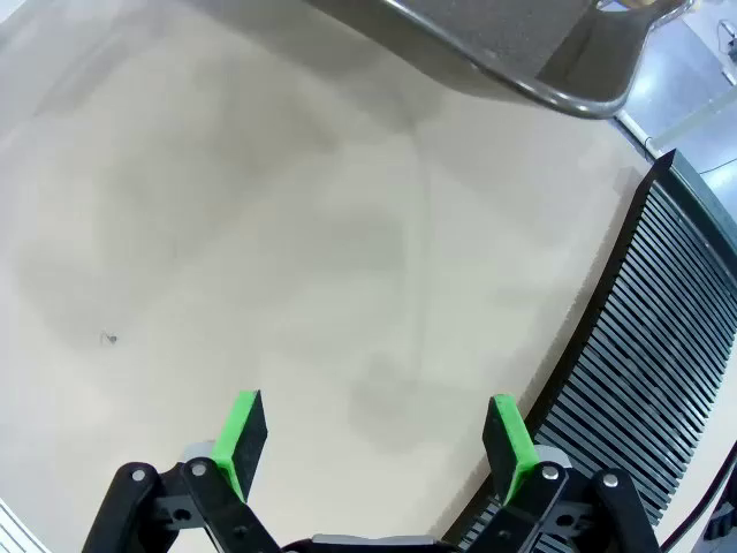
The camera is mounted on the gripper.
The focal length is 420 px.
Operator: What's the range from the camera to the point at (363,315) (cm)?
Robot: about 26.5cm
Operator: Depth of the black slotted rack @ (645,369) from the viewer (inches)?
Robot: about 10.6in
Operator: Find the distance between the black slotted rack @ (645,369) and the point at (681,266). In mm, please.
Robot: about 103mm
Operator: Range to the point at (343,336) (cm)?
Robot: about 26.1cm
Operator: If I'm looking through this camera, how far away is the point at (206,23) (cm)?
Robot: about 28.1cm
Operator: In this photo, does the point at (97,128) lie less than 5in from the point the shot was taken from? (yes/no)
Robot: no
